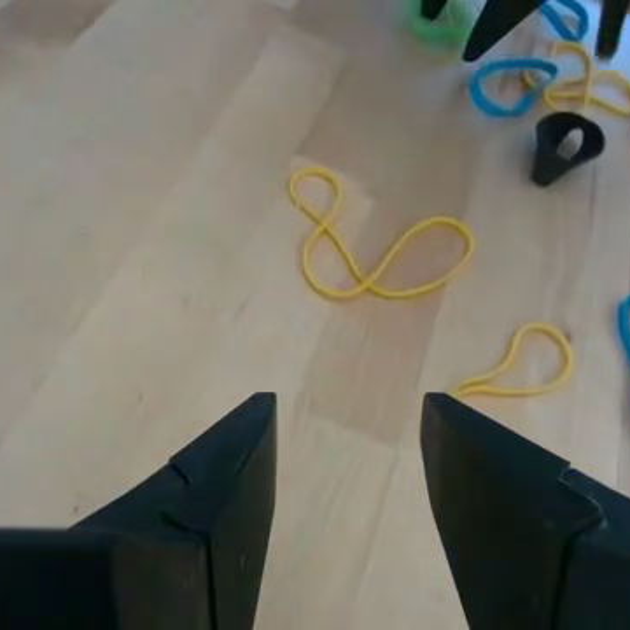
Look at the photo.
The small black clip at (560, 123) — how much sideways and how much up or down to line up (centimeters)? Round it. right 14; up 5
What's the forward offset of the small black clip at (560, 123) from the fingertips along the tool axis (centimeters)? Round it. Just the number. 25
